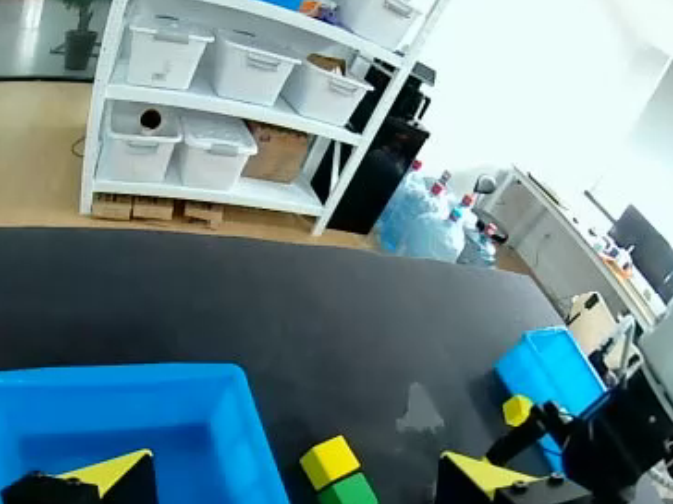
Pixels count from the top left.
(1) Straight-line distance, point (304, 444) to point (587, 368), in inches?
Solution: Approximately 19.4 in.
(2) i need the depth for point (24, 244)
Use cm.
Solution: Looks like 29.9 cm.
